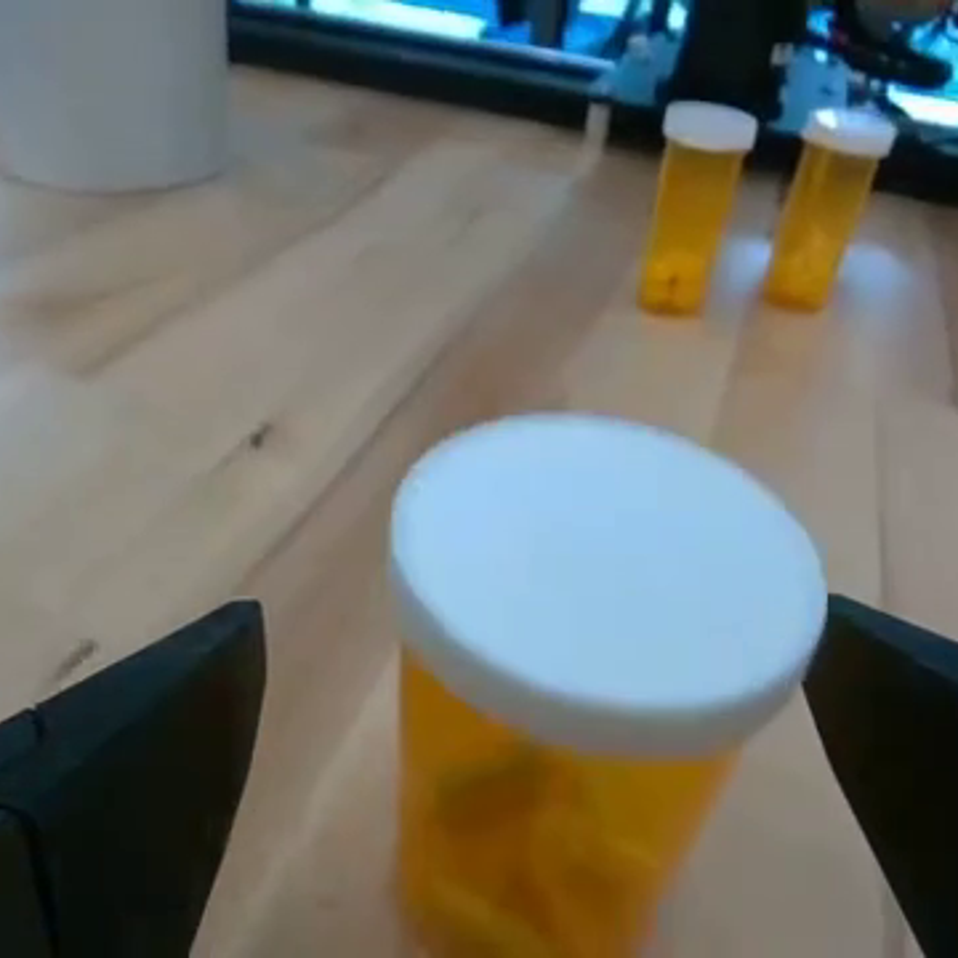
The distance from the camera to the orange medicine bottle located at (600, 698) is seven centimetres.
